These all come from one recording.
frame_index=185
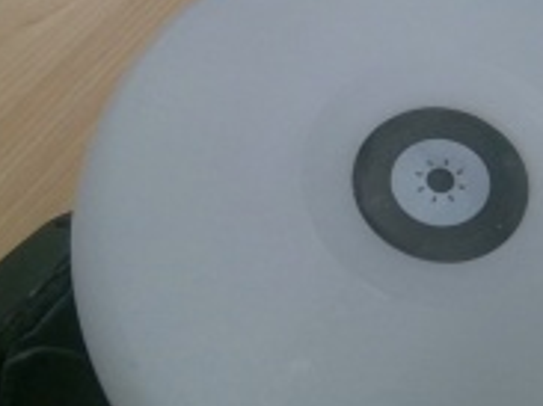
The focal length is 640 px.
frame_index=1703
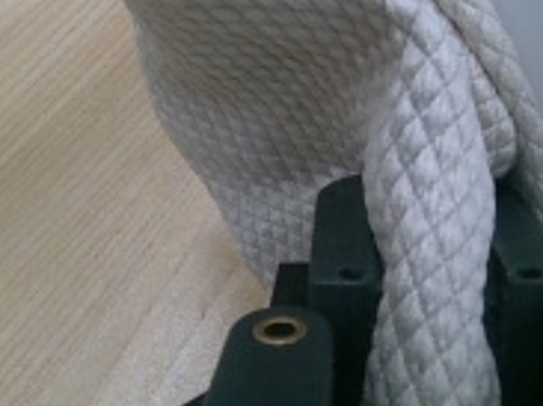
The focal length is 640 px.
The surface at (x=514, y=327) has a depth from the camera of 7.2 cm.
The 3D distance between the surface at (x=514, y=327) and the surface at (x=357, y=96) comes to 4.0 cm.
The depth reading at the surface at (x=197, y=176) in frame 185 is 6.7 cm.
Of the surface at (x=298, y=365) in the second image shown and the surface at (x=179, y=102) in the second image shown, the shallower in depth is the surface at (x=298, y=365) in the second image shown.
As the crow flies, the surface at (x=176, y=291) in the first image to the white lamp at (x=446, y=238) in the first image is 2.7 cm.
